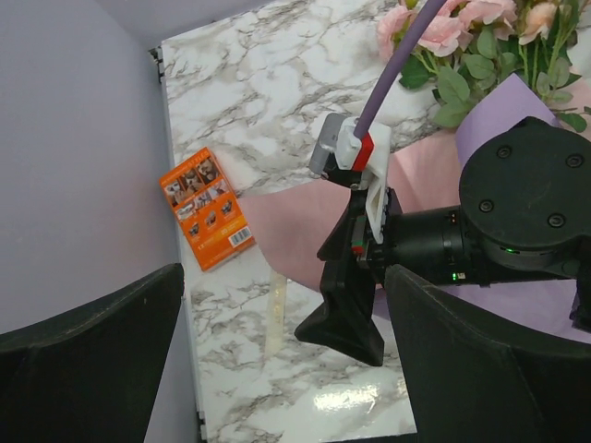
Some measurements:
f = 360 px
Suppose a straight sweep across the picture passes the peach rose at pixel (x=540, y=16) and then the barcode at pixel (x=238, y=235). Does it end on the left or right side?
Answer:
left
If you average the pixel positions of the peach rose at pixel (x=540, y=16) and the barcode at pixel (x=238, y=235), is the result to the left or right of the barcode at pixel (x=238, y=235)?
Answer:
right
